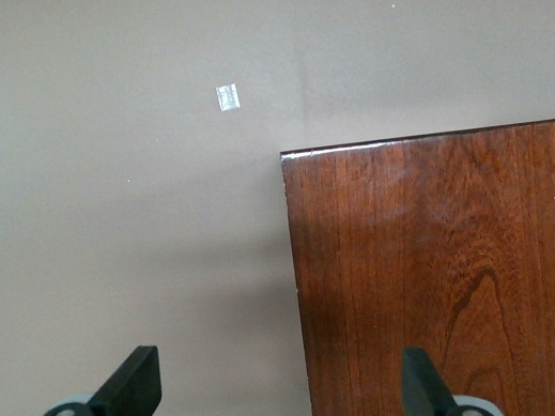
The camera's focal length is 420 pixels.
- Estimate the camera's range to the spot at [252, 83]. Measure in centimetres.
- 52 centimetres
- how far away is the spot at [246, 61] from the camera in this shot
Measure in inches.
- 20 inches
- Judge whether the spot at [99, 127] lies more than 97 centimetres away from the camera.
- No
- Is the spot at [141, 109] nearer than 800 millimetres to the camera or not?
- Yes
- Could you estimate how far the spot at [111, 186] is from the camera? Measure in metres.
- 0.54 metres
